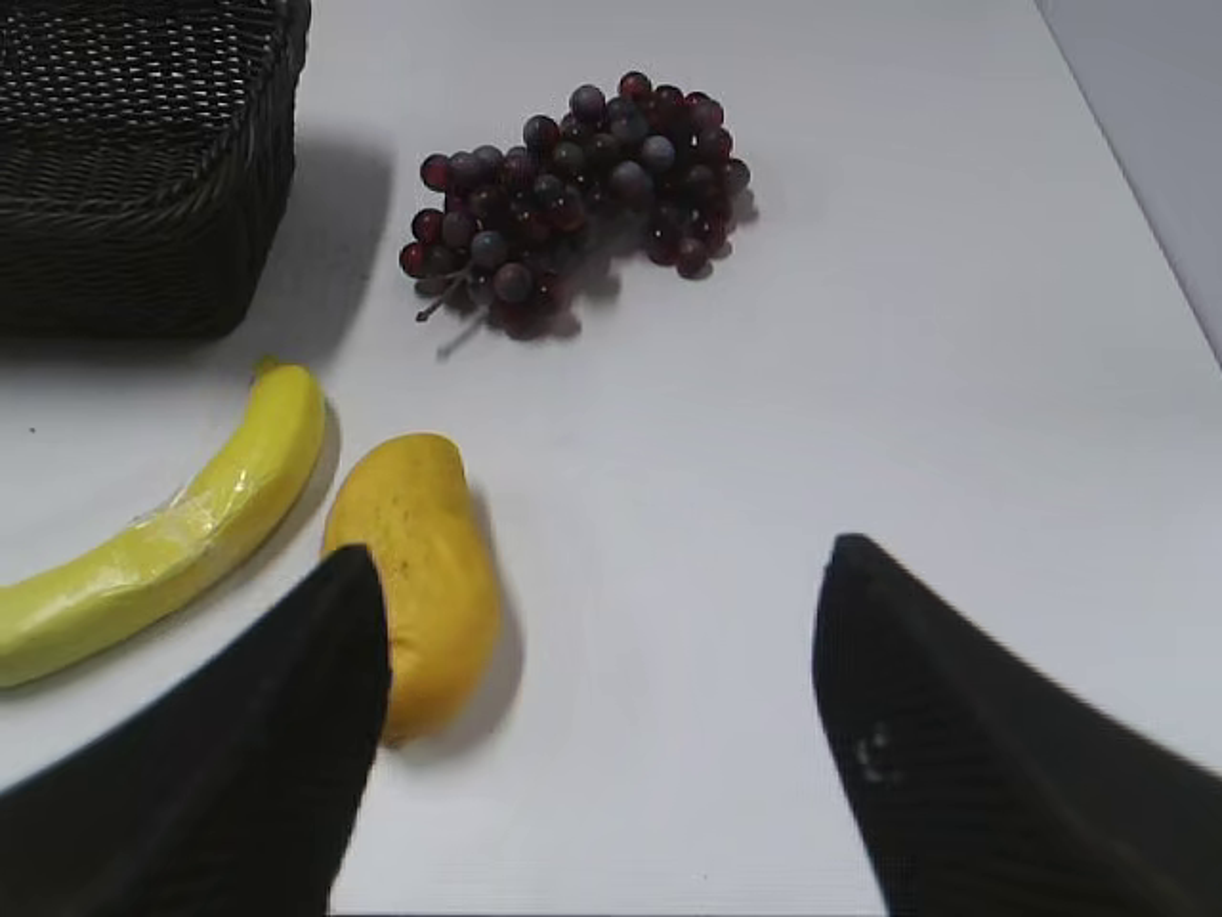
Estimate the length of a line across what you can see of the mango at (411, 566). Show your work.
True size ≈ 9.8 cm
Endpoints: (373, 449), (458, 710)
Size in pixels = sqrt((458 - 373)^2 + (710 - 449)^2) = 274 px
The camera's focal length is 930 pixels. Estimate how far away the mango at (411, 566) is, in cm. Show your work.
Depth = focal length * true size / size in pixels = 930 * 9.8 / 274 = 33.3 cm
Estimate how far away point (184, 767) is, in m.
0.072
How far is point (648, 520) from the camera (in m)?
0.364
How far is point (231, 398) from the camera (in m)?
0.399
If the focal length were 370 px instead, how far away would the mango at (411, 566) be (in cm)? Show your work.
Depth = focal length * true size / size in pixels = 370 * 9.8 / 274 = 13.2 cm
